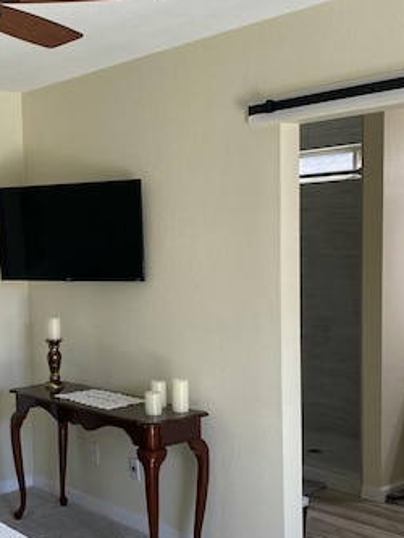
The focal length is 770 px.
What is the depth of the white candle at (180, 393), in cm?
354.7
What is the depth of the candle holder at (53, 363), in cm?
415.2
